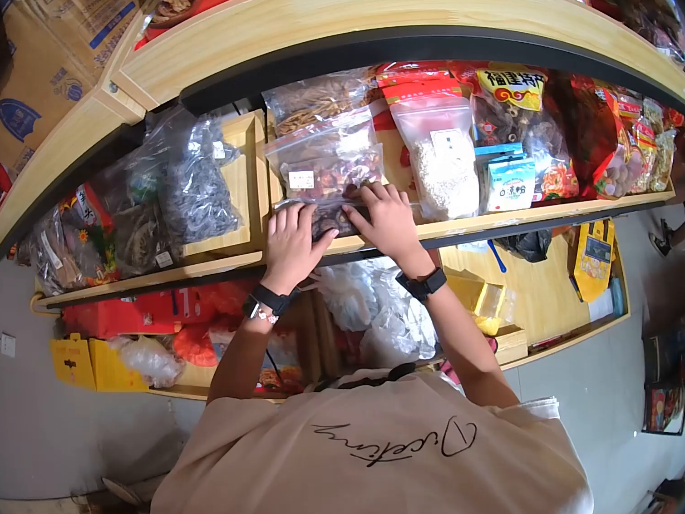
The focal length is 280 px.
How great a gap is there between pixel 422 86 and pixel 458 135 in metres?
0.112

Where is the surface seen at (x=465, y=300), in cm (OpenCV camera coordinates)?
(34.7, 12.3, 72.1)

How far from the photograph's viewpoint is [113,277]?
1.684 ft

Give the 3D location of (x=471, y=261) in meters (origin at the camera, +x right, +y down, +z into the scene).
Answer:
(0.419, 0.016, 0.840)

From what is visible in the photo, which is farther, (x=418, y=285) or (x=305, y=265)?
(x=305, y=265)

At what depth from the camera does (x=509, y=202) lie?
41.9cm

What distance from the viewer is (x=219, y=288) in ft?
2.504

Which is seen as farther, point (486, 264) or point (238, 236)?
point (486, 264)

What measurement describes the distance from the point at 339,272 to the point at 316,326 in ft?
0.803

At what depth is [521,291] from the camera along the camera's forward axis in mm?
793

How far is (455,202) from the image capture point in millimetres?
426

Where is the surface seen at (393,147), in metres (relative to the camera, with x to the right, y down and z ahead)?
(0.104, -0.218, 0.519)

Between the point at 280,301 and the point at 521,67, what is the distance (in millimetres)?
663

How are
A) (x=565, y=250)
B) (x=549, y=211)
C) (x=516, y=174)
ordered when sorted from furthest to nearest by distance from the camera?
(x=565, y=250)
(x=549, y=211)
(x=516, y=174)

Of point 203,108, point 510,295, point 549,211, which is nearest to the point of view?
point 203,108

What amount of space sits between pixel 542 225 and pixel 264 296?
1.818 feet

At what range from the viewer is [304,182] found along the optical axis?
0.450 meters

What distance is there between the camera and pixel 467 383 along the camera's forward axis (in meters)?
0.356

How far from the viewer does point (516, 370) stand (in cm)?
120.8

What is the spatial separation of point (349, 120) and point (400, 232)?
0.697 feet

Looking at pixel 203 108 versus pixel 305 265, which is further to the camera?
pixel 305 265

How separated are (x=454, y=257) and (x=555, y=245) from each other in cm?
41.8

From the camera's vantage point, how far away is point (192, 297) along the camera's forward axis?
75.4 cm
